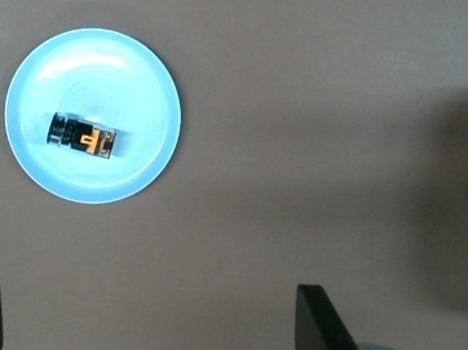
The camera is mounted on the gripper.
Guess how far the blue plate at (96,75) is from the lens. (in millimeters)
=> The camera is 540 mm from the blue plate at (96,75).
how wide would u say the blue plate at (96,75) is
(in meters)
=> Around 0.186 m, I'd say.
